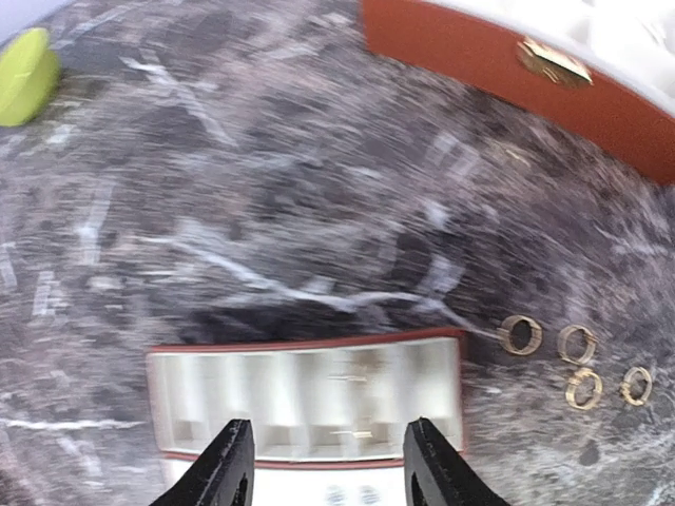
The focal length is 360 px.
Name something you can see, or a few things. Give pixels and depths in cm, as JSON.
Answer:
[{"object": "beige slotted tray", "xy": [307, 348], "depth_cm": 16.6}]

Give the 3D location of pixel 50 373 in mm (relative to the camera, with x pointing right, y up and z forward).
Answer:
(-213, -92, 210)

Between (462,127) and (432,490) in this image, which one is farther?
(462,127)

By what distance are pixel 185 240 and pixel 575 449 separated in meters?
0.262

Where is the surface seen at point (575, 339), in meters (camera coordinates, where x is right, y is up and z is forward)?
(0.135, -0.047, 0.162)

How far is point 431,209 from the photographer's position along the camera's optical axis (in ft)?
0.623

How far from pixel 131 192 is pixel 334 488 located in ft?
0.730

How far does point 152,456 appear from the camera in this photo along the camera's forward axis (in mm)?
186

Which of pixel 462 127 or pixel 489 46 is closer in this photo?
pixel 489 46

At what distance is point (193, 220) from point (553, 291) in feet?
0.699

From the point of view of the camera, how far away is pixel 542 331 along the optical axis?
0.167 m

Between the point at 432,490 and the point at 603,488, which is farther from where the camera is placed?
the point at 603,488

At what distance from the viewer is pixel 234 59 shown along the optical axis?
234 millimetres

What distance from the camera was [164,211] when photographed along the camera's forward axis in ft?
0.712

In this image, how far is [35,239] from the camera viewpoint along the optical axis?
237 mm

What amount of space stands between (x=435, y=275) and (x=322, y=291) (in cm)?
6.0

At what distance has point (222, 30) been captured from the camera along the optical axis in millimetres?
244

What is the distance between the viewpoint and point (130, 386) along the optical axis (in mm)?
198
